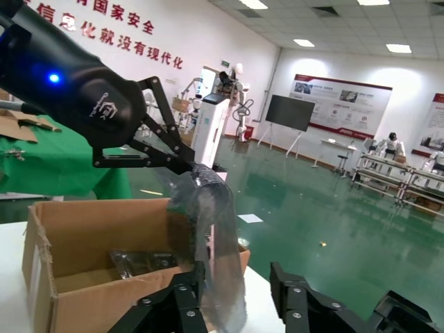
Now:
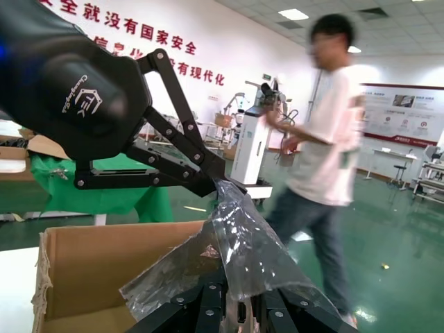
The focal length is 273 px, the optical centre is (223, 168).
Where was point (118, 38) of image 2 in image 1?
[68, 8]
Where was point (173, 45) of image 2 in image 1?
[130, 22]
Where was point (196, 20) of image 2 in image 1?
out of view
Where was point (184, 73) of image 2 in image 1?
[140, 53]
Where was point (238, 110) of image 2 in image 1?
[196, 95]
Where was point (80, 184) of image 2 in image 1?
[96, 164]
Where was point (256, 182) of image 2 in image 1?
[212, 167]
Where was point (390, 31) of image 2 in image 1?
[340, 30]
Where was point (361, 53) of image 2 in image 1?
[314, 47]
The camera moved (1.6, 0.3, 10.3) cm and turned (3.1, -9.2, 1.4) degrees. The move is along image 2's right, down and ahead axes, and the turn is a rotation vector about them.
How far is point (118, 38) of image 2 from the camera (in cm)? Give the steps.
In image 1: (68, 8)
Lens distortion: small
With the camera's turn undone = (68, 8) rotated by (-3.1, 9.2, -1.4) degrees = (122, 41)
Shift in x = 122 - 118 = 4 px, too small to triangulate
Estimated depth ≈ 517.3 cm
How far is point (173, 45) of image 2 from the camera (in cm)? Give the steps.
In image 1: (130, 22)
Lens distortion: small
With the camera's turn undone = (130, 22) rotated by (-3.1, 9.2, -1.4) degrees = (175, 47)
Shift in x = 175 - 173 = 2 px, too small to triangulate
Estimated depth ≈ 560.2 cm
